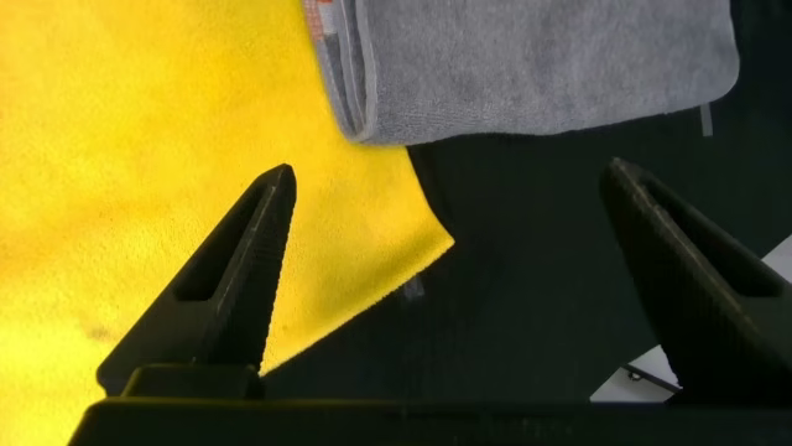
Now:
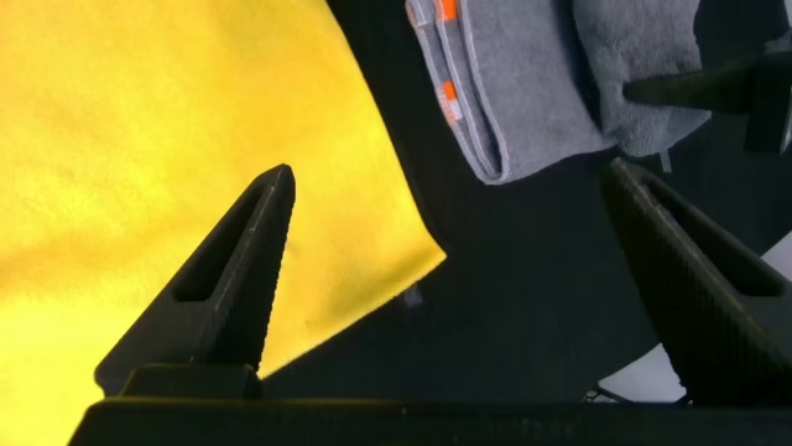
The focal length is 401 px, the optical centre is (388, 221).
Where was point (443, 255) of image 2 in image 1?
[450, 241]
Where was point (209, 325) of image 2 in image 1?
on the gripper
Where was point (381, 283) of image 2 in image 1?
[376, 275]
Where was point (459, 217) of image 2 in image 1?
[470, 192]
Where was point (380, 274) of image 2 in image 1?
[374, 265]
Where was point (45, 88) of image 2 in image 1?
out of view
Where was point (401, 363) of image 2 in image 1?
[400, 364]
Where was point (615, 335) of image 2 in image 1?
[639, 320]
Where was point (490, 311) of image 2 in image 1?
[503, 301]
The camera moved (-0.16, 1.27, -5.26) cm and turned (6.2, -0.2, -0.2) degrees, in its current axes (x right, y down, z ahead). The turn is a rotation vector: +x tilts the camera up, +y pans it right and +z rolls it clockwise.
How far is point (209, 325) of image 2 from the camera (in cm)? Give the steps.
Match in image 1: it moves with the camera, so can't triangulate
Estimated depth ≈ 7.7 cm
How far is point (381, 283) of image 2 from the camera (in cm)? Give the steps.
Match in image 1: (376, 275)
Lens distortion: small
Without the rotation = (376, 275) rotated by (-6.2, 0.2, 0.2) degrees = (377, 320)
Shift in y = 320 - 283 = 37 px
Pixels from centre = 320 - 221 = 99 px
Depth = (focal length · move down - pixels from centre · move ahead) / shift = (401 · 1.27 - 99 · (-5.26)) / 37 = (509.27 - (-520.74)) / 37 = 1030.01 / 37 = 27.8 cm
